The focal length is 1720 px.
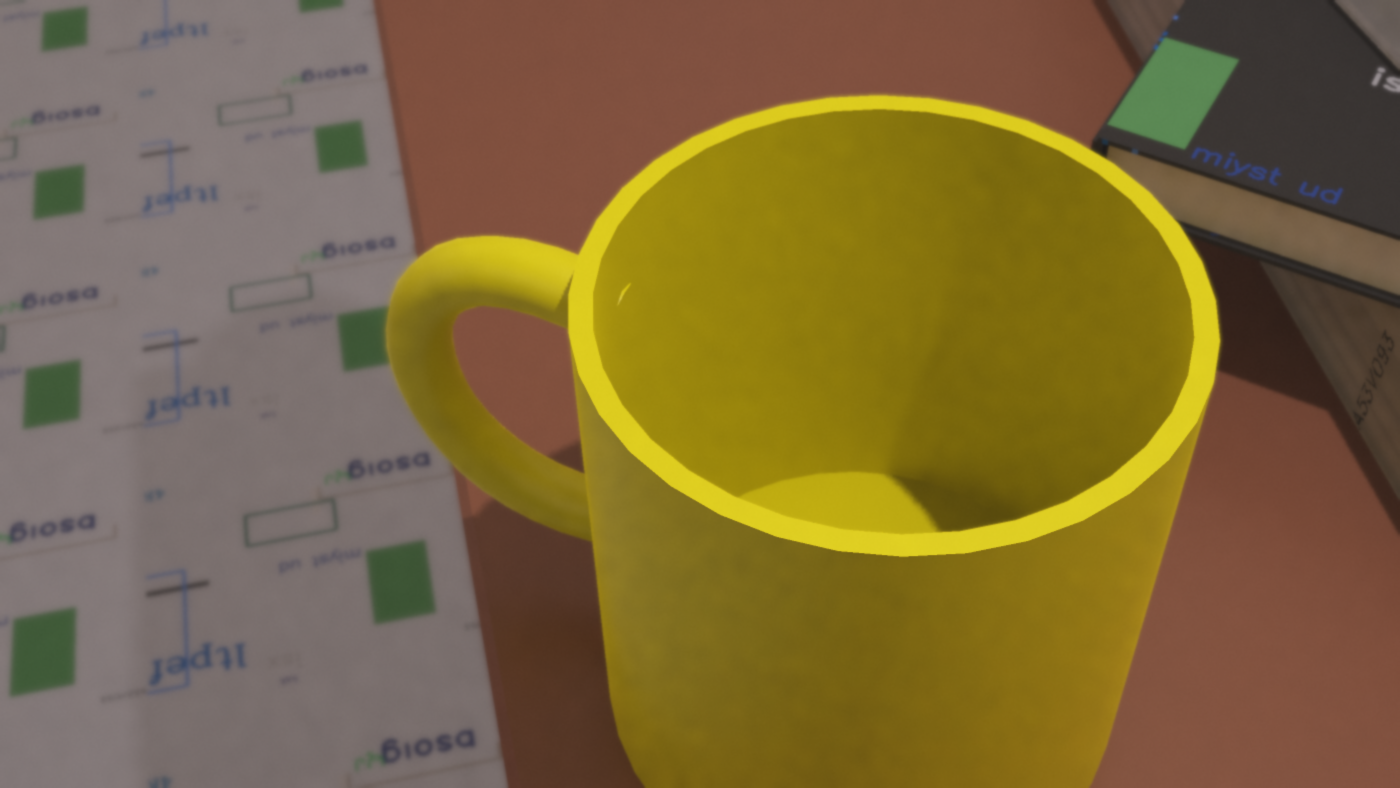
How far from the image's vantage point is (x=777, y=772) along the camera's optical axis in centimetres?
22.5

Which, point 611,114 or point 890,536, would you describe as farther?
point 611,114

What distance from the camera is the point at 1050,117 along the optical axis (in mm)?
364

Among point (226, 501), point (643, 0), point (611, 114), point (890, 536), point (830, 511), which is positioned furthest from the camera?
point (226, 501)

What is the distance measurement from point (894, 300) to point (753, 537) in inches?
3.27

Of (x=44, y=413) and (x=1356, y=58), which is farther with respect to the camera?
(x=44, y=413)

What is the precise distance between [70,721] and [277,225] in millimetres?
546

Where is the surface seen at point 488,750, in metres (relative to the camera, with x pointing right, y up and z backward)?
(-0.154, -0.259, -1.250)

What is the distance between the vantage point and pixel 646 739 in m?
0.246

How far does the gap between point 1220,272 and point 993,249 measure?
0.100 meters

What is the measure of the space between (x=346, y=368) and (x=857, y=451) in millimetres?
1264

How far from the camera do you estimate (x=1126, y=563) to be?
0.204 metres

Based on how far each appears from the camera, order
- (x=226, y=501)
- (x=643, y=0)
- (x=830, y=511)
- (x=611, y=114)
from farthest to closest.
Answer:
(x=226, y=501), (x=643, y=0), (x=611, y=114), (x=830, y=511)

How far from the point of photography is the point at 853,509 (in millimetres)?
289

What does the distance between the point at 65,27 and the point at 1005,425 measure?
179.3 centimetres

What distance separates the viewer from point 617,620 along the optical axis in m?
0.233

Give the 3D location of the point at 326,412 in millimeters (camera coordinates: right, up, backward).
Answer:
(-321, -16, -1475)

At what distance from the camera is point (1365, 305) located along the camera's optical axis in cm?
29.5

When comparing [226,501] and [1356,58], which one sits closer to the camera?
[1356,58]

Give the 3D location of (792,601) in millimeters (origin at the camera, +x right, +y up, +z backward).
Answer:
(11, -24, -196)

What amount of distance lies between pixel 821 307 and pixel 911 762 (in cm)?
7.6

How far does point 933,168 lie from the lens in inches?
9.56

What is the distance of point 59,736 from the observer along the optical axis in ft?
4.153
